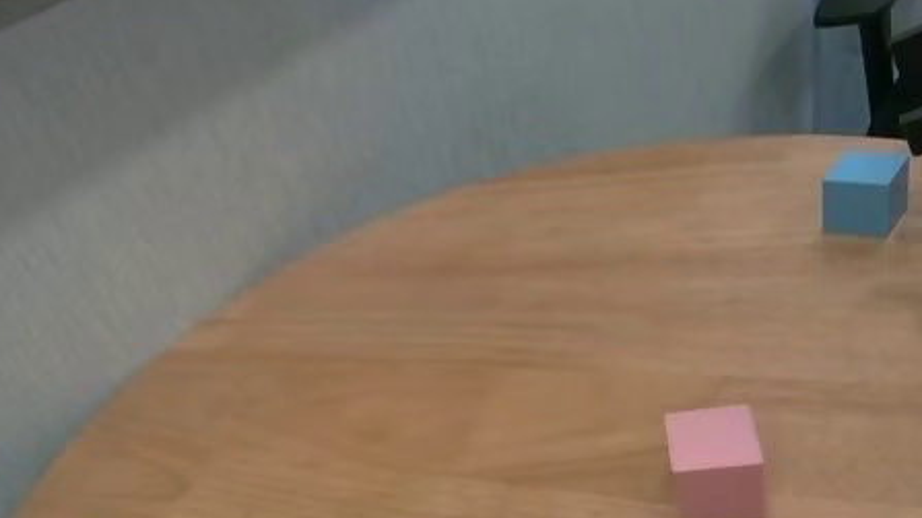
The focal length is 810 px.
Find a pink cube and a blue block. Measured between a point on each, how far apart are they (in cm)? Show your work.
Pink cube: pixel (714, 446), depth ≈ 28.4 cm
Blue block: pixel (865, 188), depth ≈ 38.2 cm
Offset in the image plane ≈ 15.8 cm
Depth offset = 38.2 − 28.4 = 9.8 cm
Total distance = √(offset in the image plane² + depth offset²) = √(15.8² + 9.8²) = 18.6 cm
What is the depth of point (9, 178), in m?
0.441
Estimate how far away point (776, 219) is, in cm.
43.0
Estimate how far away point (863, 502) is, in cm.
28.2
